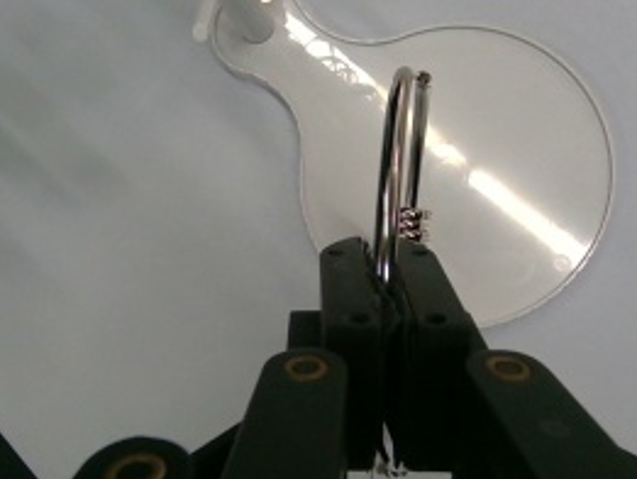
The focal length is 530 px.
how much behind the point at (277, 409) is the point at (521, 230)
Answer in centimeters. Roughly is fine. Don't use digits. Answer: twenty-two centimetres
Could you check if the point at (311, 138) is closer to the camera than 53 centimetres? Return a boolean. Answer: true
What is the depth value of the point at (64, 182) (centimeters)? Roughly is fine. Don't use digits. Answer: thirty-five centimetres
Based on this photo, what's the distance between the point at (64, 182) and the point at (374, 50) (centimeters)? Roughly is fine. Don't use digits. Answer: twenty-two centimetres
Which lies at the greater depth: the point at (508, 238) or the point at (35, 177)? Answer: the point at (35, 177)
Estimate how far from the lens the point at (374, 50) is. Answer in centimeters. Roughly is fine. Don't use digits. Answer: thirty-one centimetres
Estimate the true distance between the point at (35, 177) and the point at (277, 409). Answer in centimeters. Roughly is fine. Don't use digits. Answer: thirty-five centimetres
